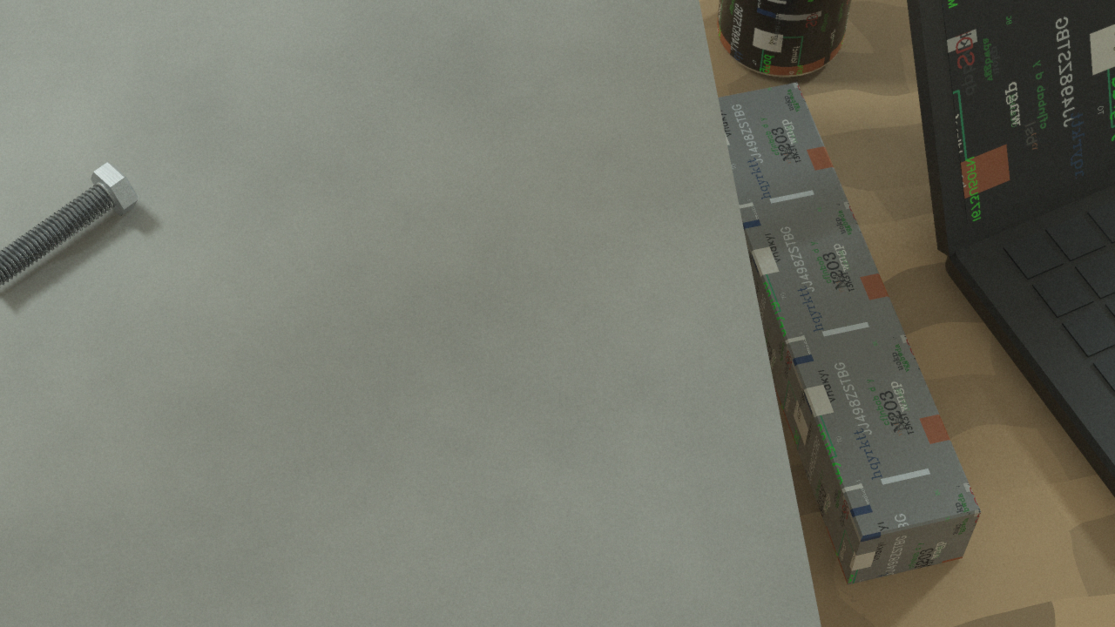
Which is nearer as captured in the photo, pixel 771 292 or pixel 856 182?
pixel 771 292

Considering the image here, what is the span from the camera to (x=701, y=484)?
16.55 inches

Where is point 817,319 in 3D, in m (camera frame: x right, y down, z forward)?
(0.091, 0.002, 0.618)

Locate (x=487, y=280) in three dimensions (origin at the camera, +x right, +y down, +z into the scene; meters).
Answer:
(-0.018, -0.008, 0.454)

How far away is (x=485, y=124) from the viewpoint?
0.48m

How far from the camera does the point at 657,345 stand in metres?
0.44

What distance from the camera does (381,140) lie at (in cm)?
48.0

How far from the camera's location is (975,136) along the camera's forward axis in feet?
2.12

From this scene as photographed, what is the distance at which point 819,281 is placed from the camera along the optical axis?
62.7cm

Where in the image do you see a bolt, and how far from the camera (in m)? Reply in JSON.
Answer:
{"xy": [69, 220], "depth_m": 0.455}

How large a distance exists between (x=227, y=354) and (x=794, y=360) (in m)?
0.23

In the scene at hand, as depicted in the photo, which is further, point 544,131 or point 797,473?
point 797,473

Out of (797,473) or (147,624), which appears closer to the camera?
(147,624)

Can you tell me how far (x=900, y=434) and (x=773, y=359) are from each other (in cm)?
6.3

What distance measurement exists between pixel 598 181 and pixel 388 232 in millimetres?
57

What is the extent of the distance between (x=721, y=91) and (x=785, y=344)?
0.15 meters

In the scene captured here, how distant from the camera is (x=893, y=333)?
615 mm

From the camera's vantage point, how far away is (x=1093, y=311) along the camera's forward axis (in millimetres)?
647
